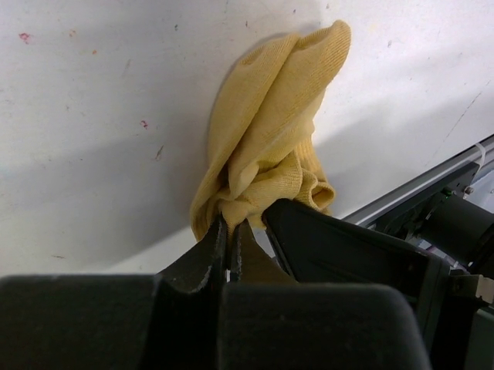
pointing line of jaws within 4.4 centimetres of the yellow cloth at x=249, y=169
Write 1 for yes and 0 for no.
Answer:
1
